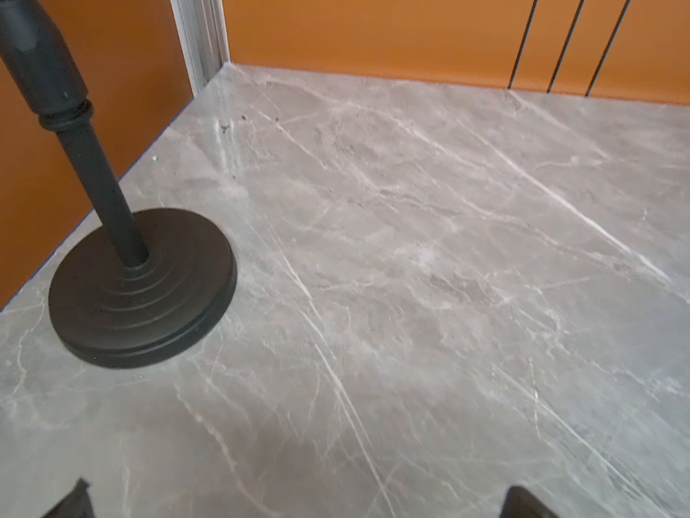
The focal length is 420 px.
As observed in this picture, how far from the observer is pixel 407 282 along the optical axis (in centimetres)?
26.5

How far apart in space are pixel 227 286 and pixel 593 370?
204mm

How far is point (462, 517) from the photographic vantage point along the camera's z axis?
0.177 metres

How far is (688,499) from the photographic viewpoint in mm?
188

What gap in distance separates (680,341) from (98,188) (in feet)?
1.039

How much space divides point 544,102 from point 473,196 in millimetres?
160

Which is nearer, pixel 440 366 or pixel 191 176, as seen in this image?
pixel 440 366

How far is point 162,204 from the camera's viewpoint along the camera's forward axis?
0.311 metres

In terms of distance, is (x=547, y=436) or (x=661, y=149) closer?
(x=547, y=436)

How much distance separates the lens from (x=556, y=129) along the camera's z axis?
38.4 centimetres

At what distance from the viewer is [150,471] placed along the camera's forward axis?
7.14 inches

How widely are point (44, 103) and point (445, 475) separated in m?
0.230

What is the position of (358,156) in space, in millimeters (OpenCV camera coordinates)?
(9, -80, 356)

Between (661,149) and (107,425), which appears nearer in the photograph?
(107,425)

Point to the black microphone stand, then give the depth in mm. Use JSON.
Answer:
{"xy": [144, 288], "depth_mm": 230}

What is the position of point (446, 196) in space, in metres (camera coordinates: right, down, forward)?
(0.073, -0.043, 0.323)

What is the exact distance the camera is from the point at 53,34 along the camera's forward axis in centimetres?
15.7

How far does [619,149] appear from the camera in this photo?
365mm
